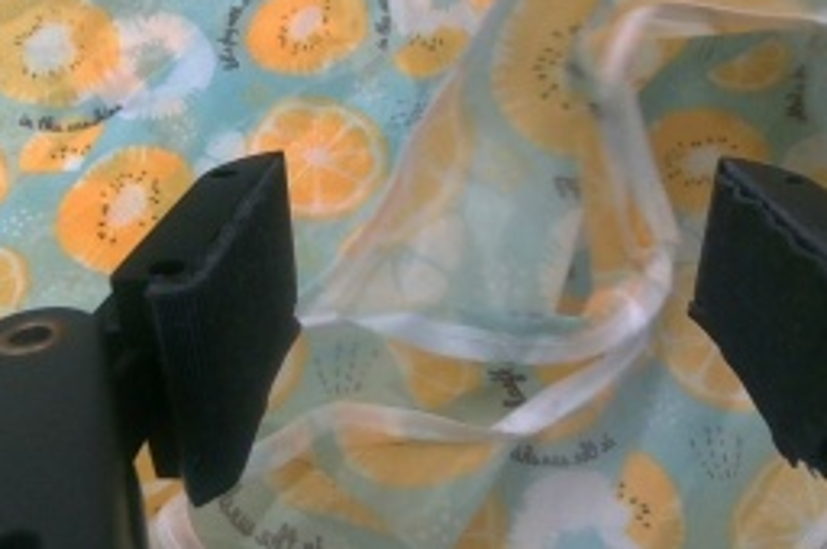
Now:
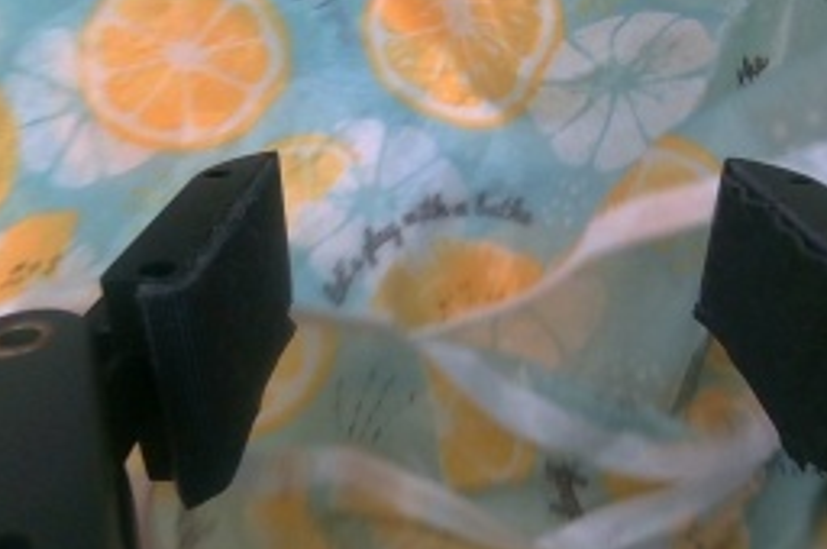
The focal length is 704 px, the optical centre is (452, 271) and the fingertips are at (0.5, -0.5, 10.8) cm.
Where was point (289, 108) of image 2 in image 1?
[384, 196]
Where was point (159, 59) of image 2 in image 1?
[300, 158]
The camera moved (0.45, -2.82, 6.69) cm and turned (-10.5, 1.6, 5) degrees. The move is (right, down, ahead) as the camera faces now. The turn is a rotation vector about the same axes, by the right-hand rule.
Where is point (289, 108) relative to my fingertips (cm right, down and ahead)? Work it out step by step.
Same point in image 1: (384, 196)
Lens distortion: small
Without the rotation = (384, 196) rotated by (10.5, -1.6, -5) degrees = (349, 69)
Shift in x = 349 - 289 = 60 px
Pixels from centre = 349 - 452 = -103 px
Depth = (focal length * move right - pixels from centre * move ahead) / shift = (704 * 0.45 - (-103) * 6.69) / 60 = (316.8 - (-689.07)) / 60 = 1005.87 / 60 = 16.8 cm
Right of the camera = (x - centre x) * depth / focal length = (289 - 452) * 16.8 / 704 = -3.9 cm
Down from the camera = (y - centre y) * depth / focal length = (108 - 271) * 16.8 / 704 = -3.9 cm
Offset = (right, down, depth) - fingertips = (-3.9, -3.9, 16.8) - (0.5, -0.5, 10.8) = (-4.4, -3.4, 6.0) cm
Is that point where the fingertips would close? no
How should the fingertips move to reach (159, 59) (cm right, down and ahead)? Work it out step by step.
Same point in image 1: (300, 158)
Lens distortion: small
Without the rotation = (300, 158) rotated by (10.5, -1.6, -5) degrees = (256, 35)
Shift in x = 256 - 159 = 97 px
Pixels from centre = 256 - 452 = -196 px
Depth = (focal length * move right - pixels from centre * move ahead) / shift = (704 * 0.45 - (-196) * 6.69) / 97 = (316.8 - (-1311.24)) / 97 = 1628.04 / 97 = 16.8 cm
Right of the camera = (x - centre x) * depth / focal length = (159 - 452) * 16.8 / 704 = -7.0 cm
Down from the camera = (y - centre y) * depth / focal length = (59 - 271) * 16.8 / 704 = -5.1 cm
Offset = (right, down, depth) - fingertips = (-7.0, -5.1, 16.8) - (0.5, -0.5, 10.8) = (-7.5, -4.6, 6.0) cm
Is that point where the fingertips would close? no
